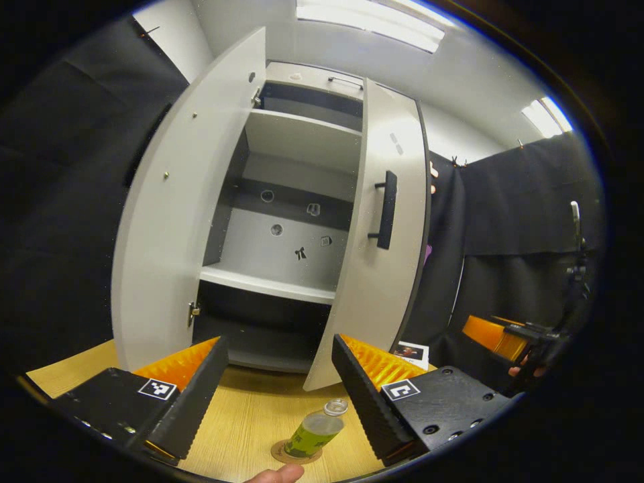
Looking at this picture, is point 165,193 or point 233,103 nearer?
point 165,193

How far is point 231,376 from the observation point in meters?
0.439

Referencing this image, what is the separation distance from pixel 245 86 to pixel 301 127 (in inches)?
7.93

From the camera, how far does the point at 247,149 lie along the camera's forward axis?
0.598 m

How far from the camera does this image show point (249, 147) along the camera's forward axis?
23.70 inches

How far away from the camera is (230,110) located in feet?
0.896

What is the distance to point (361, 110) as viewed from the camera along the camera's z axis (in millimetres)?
544

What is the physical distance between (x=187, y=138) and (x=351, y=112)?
22.26 inches

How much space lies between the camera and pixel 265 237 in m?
0.651

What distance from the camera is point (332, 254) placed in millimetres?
711

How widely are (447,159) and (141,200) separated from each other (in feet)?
5.121

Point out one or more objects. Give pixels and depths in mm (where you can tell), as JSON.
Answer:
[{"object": "cabinet shelves", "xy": [267, 285], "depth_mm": 417}, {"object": "wooden table", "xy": [257, 416]}, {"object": "round coaster", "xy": [290, 454]}, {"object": "black handle", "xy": [387, 209]}]

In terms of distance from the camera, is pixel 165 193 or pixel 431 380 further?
pixel 165 193

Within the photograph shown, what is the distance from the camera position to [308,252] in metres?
0.688

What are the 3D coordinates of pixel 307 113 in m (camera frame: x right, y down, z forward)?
(-0.028, -0.475, 0.596)

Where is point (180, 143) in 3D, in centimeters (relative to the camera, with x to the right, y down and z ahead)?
(-13.7, -11.5, 16.3)

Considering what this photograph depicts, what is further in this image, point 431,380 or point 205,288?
point 205,288

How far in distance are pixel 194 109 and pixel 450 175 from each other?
4.643 ft
